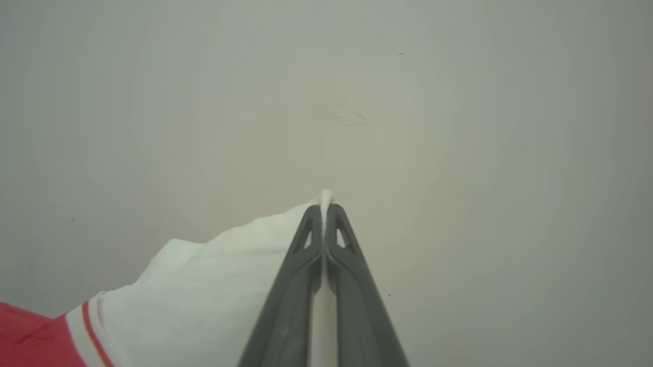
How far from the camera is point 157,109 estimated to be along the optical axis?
1.393 ft

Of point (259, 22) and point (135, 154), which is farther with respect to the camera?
point (135, 154)

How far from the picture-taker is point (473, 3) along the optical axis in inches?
13.68

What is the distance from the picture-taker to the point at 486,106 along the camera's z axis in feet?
1.166

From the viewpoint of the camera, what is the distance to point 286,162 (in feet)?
1.335

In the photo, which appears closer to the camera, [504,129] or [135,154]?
[504,129]

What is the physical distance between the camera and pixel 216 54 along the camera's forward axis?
0.403 meters

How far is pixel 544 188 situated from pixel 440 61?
8.63 inches

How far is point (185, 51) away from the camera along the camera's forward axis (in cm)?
40.8

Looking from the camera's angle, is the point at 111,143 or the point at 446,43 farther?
the point at 111,143

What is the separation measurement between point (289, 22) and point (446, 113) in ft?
0.804

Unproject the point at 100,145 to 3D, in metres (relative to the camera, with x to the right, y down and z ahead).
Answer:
(-0.364, -0.061, 0.445)

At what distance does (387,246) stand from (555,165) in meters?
0.248

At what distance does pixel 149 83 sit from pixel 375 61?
0.334 meters

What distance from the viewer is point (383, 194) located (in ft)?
1.273

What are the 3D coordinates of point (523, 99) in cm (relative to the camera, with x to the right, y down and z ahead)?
(25.5, -11.0, 34.7)

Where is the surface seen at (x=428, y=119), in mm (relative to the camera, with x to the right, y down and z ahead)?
(138, -86, 370)

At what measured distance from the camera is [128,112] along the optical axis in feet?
1.419

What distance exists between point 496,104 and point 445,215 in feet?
0.522

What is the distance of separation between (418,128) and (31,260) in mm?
711

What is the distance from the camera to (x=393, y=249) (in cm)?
39.6
